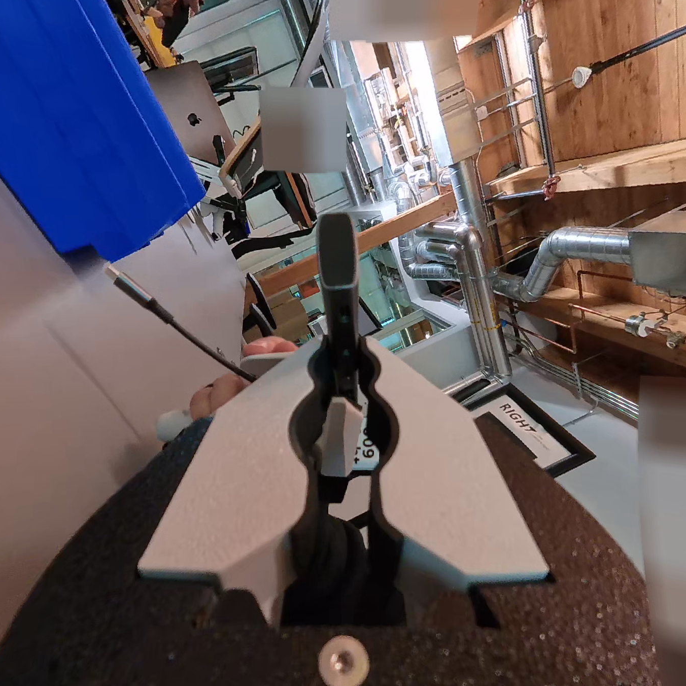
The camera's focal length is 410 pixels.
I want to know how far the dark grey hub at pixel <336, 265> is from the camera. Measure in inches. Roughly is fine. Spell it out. Four inches.
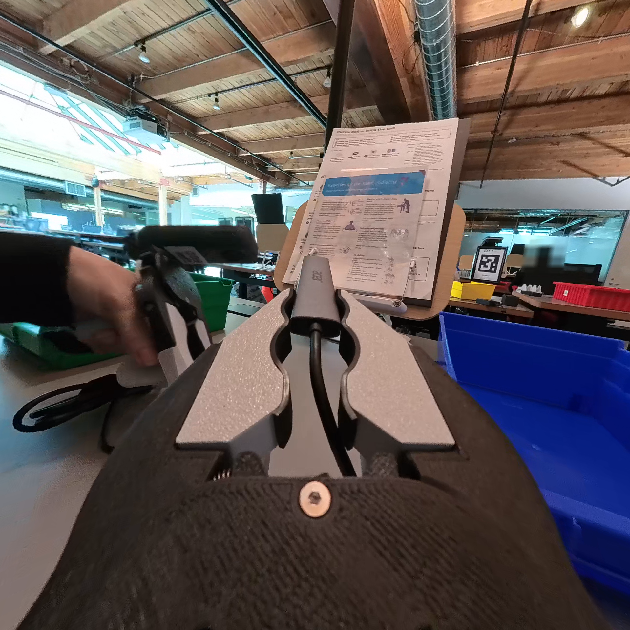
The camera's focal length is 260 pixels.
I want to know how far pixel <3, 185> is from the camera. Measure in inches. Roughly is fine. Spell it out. One hundred eighty inches.
